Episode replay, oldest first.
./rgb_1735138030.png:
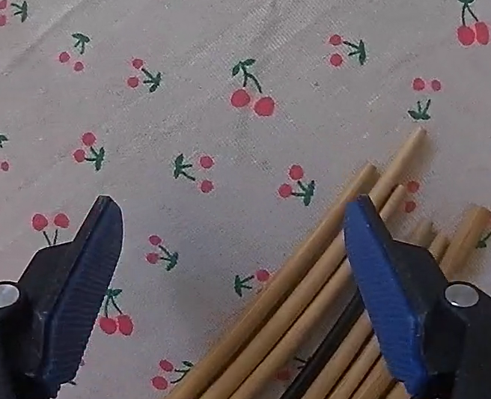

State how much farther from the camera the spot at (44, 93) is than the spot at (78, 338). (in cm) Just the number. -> 5.5
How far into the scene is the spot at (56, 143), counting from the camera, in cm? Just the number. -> 14.1
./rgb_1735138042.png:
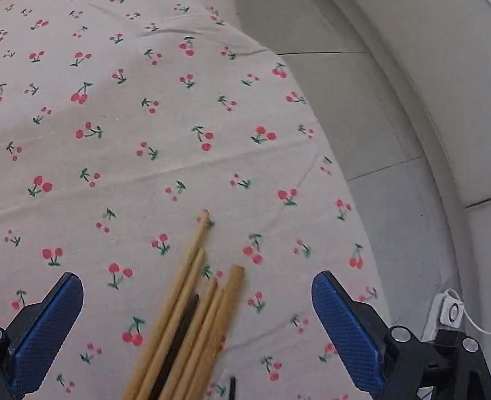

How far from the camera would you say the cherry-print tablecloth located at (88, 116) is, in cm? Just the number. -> 15.7
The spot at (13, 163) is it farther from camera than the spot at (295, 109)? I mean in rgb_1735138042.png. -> no
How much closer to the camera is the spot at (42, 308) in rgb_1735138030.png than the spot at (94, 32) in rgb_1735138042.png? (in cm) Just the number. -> 9.2
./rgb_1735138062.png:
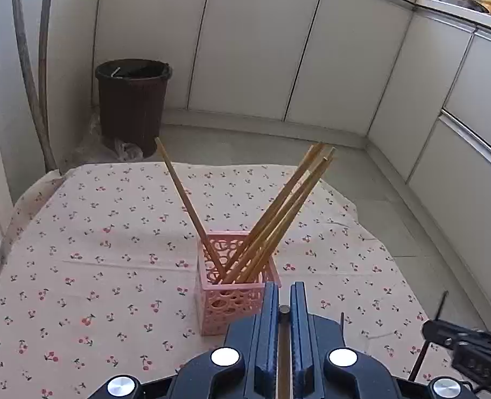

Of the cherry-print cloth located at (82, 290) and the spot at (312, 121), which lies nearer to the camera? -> cherry-print cloth located at (82, 290)
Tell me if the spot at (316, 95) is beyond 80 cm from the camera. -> yes
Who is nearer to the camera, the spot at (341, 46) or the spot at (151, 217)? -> spot at (151, 217)
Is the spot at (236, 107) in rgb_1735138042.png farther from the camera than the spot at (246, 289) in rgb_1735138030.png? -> yes
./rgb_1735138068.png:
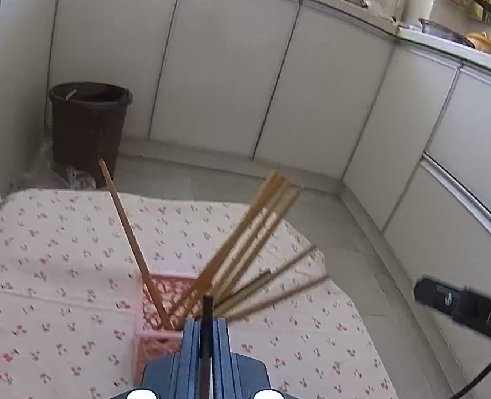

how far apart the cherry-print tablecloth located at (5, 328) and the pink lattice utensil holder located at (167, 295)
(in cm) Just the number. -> 19.1
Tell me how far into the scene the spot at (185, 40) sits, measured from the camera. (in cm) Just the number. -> 109.7
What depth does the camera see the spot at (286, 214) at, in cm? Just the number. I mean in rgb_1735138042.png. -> 18.2
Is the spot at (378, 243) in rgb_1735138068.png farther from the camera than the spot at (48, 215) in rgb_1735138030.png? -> yes
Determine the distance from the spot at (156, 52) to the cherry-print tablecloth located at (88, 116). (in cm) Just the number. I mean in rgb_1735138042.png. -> 6.8
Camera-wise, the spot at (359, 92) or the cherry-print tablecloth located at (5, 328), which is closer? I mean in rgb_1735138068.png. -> cherry-print tablecloth located at (5, 328)
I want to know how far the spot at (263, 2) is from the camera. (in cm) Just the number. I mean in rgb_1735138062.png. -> 103.9
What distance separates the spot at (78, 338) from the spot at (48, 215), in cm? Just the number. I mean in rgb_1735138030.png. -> 7.2
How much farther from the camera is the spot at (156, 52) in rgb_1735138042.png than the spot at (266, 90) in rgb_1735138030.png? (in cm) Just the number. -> 4.3
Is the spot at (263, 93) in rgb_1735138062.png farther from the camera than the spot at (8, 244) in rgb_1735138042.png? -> yes
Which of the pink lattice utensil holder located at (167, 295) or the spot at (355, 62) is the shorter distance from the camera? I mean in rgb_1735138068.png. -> pink lattice utensil holder located at (167, 295)
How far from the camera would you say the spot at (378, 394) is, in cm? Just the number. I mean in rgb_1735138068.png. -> 38.3
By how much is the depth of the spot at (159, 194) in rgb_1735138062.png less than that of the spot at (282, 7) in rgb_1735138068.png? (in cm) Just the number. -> 54.5
